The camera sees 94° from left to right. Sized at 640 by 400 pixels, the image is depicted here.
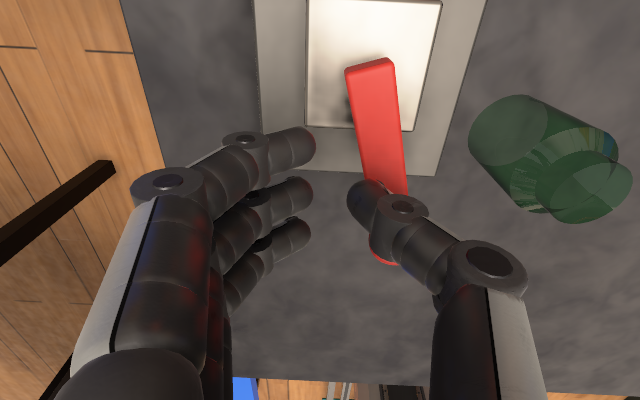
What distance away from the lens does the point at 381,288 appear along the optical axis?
0.279m

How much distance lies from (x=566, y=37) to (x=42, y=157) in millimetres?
1449

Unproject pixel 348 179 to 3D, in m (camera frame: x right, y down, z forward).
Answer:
(0.020, -0.015, 0.215)

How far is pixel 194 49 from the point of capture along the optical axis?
6.68 inches

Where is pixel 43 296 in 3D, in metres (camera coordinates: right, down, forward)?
(-1.402, 0.489, 1.515)

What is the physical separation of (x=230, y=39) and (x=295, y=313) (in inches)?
9.76

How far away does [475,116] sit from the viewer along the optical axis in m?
0.187

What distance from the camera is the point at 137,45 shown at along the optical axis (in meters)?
0.169

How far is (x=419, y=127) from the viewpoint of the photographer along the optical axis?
0.171m

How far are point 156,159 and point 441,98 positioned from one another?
111.3cm

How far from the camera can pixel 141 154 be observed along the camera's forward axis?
1053 millimetres

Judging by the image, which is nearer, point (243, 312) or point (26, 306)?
point (243, 312)

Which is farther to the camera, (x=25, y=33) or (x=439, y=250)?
(x=25, y=33)

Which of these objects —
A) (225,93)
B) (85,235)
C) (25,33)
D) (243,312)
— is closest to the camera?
(225,93)

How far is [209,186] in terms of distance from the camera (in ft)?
0.268

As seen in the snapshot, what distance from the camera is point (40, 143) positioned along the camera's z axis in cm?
103.9

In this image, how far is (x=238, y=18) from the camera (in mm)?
161

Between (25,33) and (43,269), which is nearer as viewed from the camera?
(25,33)

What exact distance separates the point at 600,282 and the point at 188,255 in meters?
0.352

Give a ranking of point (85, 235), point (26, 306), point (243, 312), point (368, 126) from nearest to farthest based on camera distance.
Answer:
point (368, 126), point (243, 312), point (85, 235), point (26, 306)

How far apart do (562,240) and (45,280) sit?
1975 mm

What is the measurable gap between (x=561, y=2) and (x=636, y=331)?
346 mm

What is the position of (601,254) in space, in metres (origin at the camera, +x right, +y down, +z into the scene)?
(0.234, 0.045, 0.249)
